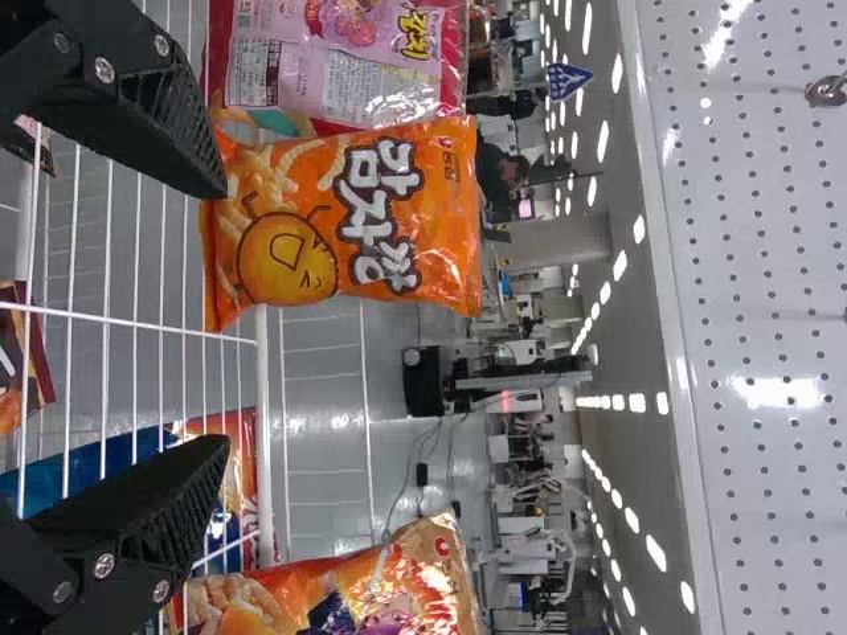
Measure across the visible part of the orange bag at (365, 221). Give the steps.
Actual size ≈ 22.0 cm
Opposite edges: (201, 231), (479, 215)
Size in the image = √((479 - 201)² + (231 - 215)²) = 278 px
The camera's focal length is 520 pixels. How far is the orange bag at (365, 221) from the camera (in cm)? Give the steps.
Depth = focal length × actual size / size in the image = 520 × 22.0 / 278 = 41.2 cm
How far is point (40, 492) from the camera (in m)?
0.402
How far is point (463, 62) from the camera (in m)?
0.475
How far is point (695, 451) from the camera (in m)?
0.382
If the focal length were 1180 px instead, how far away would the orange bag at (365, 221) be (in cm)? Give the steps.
Depth = focal length × actual size / size in the image = 1180 × 22.0 / 278 = 93.4 cm
